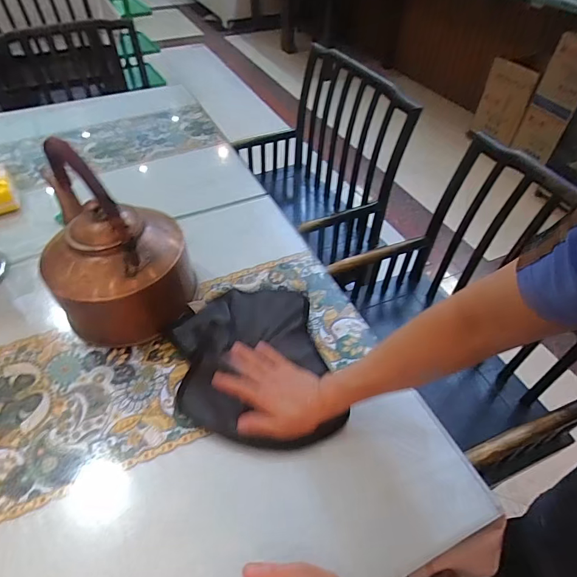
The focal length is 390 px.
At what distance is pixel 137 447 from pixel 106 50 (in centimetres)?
252.3

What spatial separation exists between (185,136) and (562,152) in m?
2.147

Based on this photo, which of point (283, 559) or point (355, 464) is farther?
point (355, 464)

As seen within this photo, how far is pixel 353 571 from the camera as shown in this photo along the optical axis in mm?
430

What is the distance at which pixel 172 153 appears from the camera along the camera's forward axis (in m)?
0.993

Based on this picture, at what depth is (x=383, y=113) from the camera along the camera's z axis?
3.605ft

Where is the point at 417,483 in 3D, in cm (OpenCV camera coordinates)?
(15.8, 23.9, 48.5)

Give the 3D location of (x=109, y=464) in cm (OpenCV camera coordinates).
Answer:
(-22.1, 21.7, 48.6)

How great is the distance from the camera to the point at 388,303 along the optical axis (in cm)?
113.8

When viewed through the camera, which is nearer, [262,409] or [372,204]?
[262,409]

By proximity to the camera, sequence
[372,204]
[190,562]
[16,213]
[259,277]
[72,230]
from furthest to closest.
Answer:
[372,204]
[16,213]
[259,277]
[72,230]
[190,562]

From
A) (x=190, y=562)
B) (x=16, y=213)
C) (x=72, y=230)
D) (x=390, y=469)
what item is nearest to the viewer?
(x=190, y=562)

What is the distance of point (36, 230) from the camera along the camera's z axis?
80.4 centimetres

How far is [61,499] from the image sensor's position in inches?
18.15

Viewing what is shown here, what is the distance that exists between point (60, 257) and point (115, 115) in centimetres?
84.9

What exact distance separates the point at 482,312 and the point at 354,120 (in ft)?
3.298

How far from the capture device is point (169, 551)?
43.5 cm

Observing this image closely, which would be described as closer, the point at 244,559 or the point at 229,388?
the point at 244,559

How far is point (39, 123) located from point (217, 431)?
112.2 cm

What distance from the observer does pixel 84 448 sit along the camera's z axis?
49.9 centimetres

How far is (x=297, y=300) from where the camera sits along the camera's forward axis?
65.8 centimetres

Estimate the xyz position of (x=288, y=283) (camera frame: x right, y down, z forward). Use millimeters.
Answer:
(0, -9, 694)

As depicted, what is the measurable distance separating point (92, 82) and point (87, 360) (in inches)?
95.02
